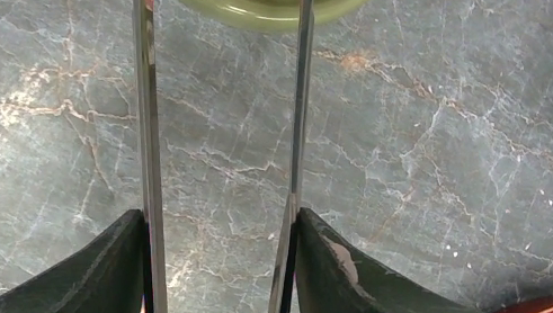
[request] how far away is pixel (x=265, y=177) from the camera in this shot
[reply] 258 mm.
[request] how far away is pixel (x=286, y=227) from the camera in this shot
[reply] 266 mm.
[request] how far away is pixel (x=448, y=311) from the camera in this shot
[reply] 77 mm.
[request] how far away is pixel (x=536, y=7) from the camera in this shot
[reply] 312 mm.
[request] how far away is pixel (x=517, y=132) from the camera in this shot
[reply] 316 mm.
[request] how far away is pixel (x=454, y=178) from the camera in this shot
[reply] 302 mm.
